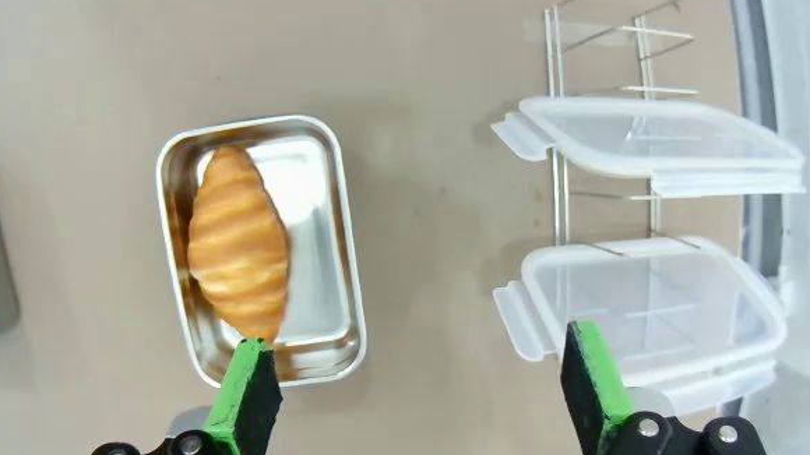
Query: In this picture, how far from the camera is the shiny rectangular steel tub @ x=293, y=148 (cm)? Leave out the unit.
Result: 37.5
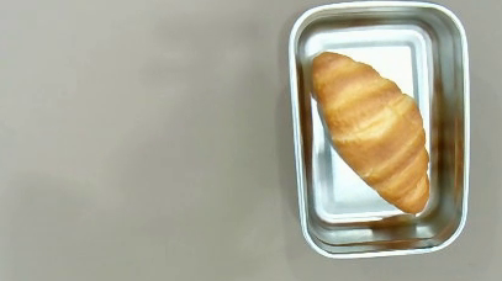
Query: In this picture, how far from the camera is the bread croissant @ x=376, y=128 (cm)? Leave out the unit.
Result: 30.9
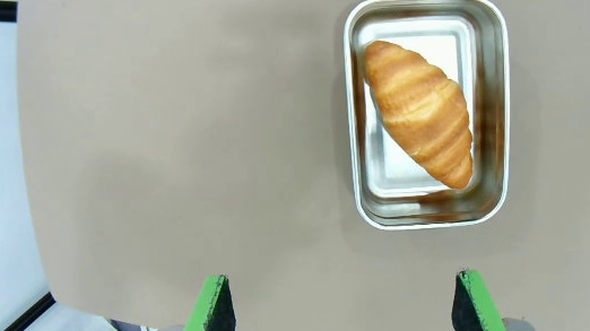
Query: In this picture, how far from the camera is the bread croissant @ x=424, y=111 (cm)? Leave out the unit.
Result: 30.9
